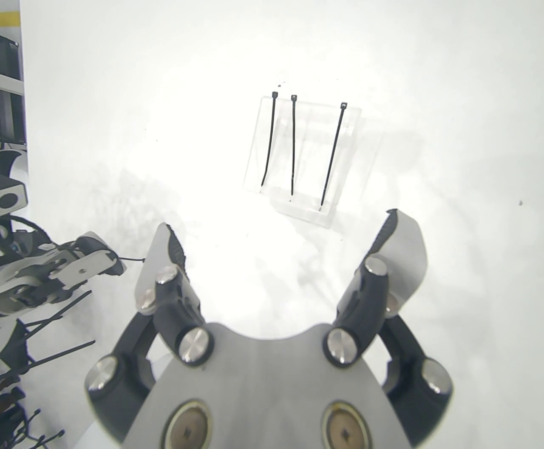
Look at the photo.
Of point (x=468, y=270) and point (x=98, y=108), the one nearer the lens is point (x=468, y=270).
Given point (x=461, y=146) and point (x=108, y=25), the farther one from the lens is point (x=108, y=25).
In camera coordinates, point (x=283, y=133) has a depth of 22.0 centimeters.
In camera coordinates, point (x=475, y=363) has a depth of 17.9 centimeters.
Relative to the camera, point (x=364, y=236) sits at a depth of 20.6 centimeters.
